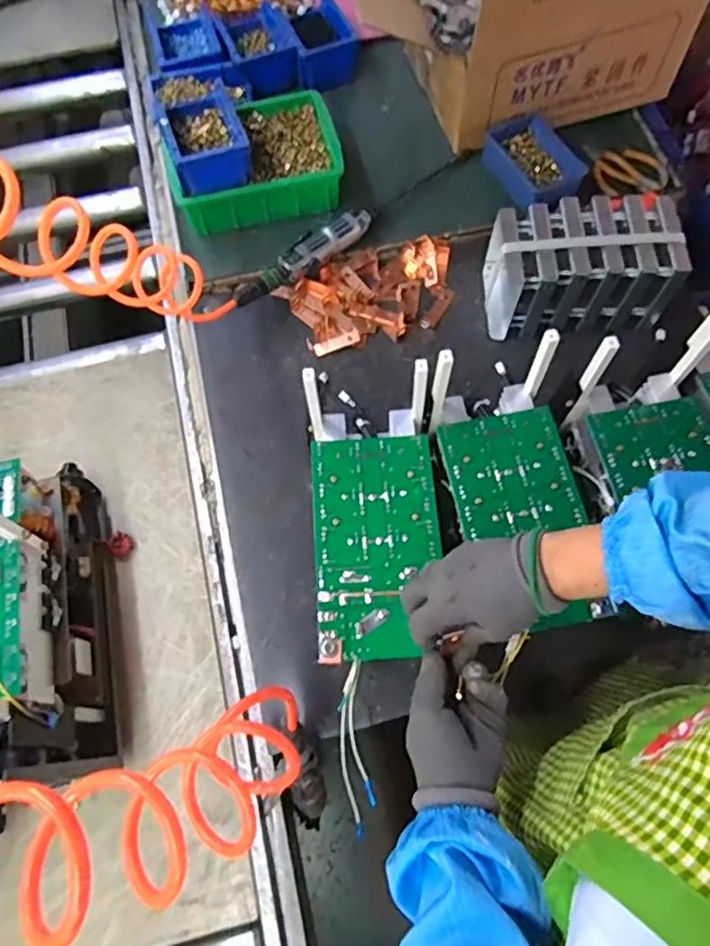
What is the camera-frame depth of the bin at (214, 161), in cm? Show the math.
Edge pixels: (191, 101), (225, 190)
True size parallel to the image plane ≈ 13.4 cm
Apparent size = √((225 − 191)² + (190 − 101)²) = 95 px
Focal length ≈ 600 px
Depth = focal length × true size ÷ apparent size = 600 × 13.4 ÷ 95 = 84.6 cm
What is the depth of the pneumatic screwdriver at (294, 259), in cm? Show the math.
Edge pixels: (234, 300), (371, 213)
True size parallel to the image plane ≈ 23.2 cm
Apparent size = √((371 − 234)² + (300 − 213)²) = 162 px
Depth = focal length × true size ÷ apparent size = 600 × 23.2 ÷ 162 = 85.9 cm
